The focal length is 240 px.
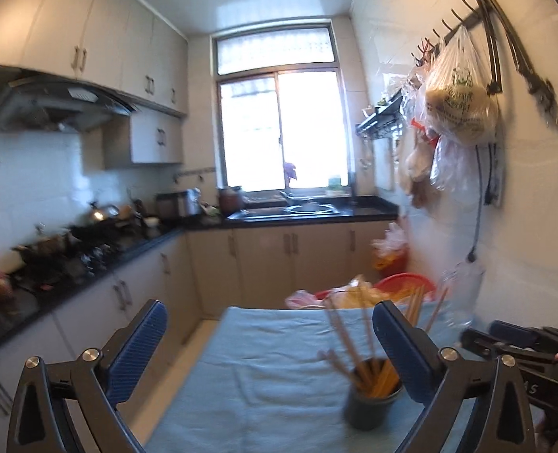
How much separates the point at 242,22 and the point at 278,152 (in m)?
1.347

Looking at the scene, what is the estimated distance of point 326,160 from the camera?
2039mm

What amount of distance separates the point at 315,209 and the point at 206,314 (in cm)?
115.5

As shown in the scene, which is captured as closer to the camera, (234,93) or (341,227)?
(341,227)

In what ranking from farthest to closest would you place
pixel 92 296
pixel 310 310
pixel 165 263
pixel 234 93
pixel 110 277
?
1. pixel 234 93
2. pixel 165 263
3. pixel 110 277
4. pixel 92 296
5. pixel 310 310

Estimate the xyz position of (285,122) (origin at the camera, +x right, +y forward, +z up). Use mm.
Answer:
(66, 2009, 909)

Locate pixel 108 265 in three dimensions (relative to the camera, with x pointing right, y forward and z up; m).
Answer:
(-0.753, 0.877, -0.172)

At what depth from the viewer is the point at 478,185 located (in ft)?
1.872

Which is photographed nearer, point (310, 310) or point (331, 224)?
point (310, 310)

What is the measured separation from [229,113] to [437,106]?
1.936 m

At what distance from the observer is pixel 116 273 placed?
91.1 centimetres

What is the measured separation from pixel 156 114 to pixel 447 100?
72.97 inches

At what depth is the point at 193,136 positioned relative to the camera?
200.8 cm

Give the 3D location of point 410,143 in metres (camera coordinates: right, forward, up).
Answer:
(0.617, 0.977, 0.389)

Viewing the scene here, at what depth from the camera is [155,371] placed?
107.3 cm

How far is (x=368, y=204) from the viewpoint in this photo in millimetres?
1796

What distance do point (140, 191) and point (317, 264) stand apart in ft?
5.120

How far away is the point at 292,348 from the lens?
1.591 feet

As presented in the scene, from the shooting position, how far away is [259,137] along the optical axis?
6.820 ft

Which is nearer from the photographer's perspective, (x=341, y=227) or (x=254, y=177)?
(x=341, y=227)

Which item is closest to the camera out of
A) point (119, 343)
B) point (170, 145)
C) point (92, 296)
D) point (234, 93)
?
point (119, 343)

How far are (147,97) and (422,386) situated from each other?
183.3cm

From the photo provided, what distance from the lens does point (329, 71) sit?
6.052ft
